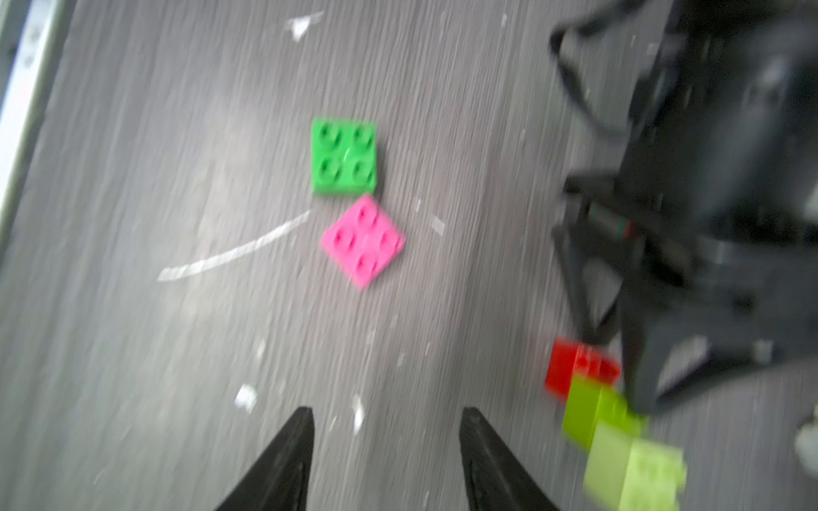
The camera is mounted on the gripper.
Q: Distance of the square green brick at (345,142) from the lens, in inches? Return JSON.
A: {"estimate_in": 5.6}
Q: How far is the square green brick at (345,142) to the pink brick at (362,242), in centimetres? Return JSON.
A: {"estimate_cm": 4.7}
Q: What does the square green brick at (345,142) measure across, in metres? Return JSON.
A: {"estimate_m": 0.031}
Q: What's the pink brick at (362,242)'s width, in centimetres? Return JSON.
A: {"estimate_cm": 3.3}
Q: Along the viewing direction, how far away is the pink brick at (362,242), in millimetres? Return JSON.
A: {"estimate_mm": 144}
